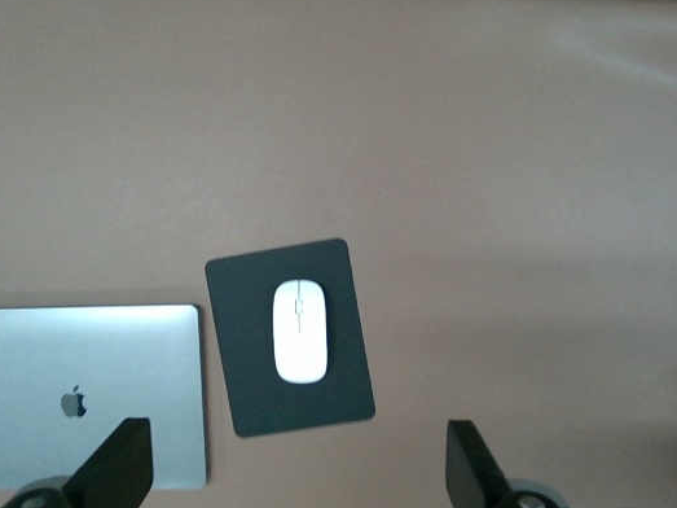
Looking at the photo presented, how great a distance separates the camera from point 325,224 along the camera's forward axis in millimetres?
563

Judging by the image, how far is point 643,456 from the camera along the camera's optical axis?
56.2 centimetres

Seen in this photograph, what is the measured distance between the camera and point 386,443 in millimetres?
569

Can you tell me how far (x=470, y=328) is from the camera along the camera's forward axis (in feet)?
1.845

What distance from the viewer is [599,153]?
21.76 inches

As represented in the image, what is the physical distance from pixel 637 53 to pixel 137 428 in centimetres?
62.0

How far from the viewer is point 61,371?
1.860 ft

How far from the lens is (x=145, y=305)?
1.873 ft

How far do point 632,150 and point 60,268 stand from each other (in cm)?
65.8

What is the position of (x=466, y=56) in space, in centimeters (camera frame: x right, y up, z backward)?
(14.1, 21.7, -55.3)

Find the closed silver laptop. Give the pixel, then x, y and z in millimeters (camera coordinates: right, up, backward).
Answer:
(70, 393), at (-309, -160, -568)

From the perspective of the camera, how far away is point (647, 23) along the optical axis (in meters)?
0.547

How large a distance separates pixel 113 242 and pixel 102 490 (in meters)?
0.497

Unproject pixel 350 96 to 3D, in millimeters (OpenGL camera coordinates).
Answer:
(13, 175, -557)

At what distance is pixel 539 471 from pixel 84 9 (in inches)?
28.87
